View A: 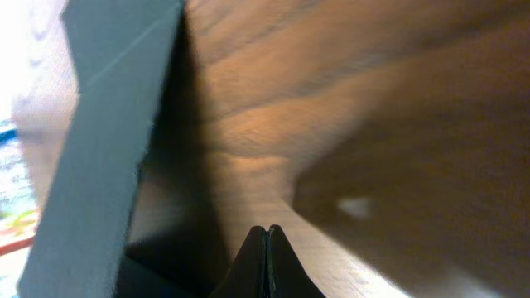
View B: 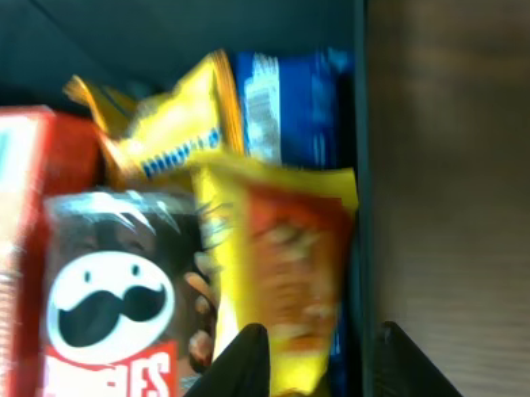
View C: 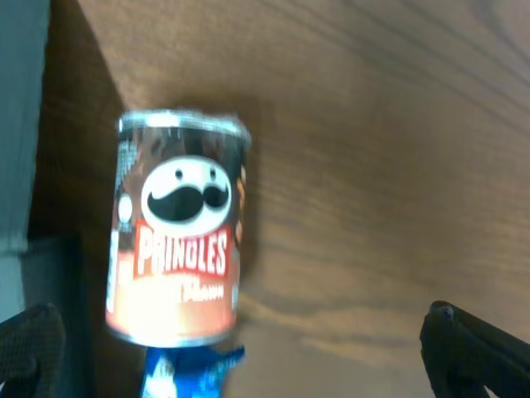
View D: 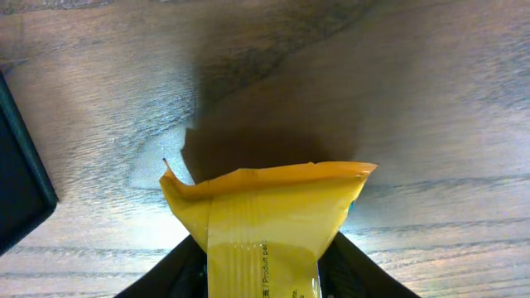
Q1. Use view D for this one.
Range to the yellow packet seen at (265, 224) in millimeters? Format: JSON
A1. {"result_mm": 73}

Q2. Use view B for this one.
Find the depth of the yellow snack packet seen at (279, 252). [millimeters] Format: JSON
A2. {"result_mm": 136}

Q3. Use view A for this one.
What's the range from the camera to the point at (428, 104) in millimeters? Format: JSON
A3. {"result_mm": 69}

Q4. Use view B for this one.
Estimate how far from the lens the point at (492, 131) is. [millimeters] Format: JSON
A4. {"result_mm": 199}

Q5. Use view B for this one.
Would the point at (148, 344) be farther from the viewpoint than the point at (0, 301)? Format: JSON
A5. {"result": false}

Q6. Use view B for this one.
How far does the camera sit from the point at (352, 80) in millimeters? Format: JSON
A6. {"result_mm": 179}

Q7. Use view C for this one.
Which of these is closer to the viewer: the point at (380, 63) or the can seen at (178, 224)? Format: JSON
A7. {"result": "can seen at (178, 224)"}

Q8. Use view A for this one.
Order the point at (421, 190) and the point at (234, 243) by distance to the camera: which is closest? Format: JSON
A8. {"result": "point at (421, 190)"}

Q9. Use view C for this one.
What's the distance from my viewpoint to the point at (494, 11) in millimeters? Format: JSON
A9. {"result_mm": 278}

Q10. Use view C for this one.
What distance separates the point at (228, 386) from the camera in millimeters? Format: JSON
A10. {"result_mm": 236}

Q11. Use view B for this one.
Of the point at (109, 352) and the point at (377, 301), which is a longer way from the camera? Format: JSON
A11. {"result": "point at (377, 301)"}

